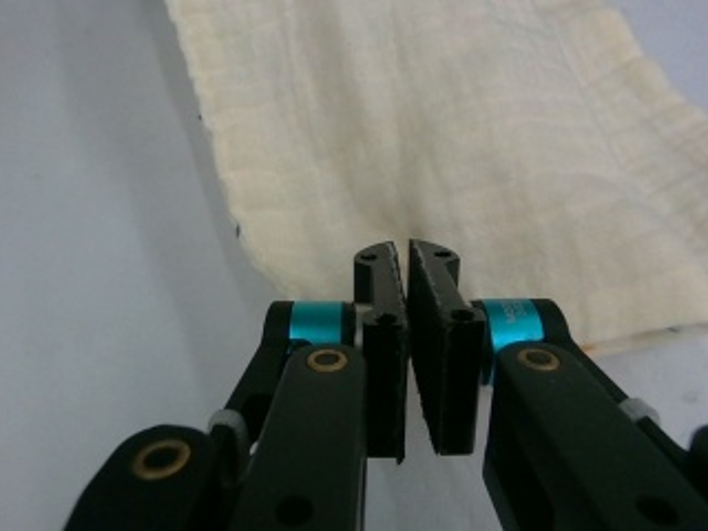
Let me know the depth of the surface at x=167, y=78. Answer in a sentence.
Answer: The z-distance from the camera to the surface at x=167, y=78 is 0.198 metres.
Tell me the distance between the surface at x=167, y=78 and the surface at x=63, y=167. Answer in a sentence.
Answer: A string stretched from the surface at x=167, y=78 to the surface at x=63, y=167 would measure 0.055 metres.
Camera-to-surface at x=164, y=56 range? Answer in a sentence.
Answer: Relative to the camera, the surface at x=164, y=56 sits at a depth of 0.205 metres.
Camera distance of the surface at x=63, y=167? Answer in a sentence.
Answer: The depth of the surface at x=63, y=167 is 0.177 metres.
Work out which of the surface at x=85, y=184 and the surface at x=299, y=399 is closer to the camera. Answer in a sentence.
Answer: Of the surface at x=85, y=184 and the surface at x=299, y=399, the camera is closer to the surface at x=299, y=399.
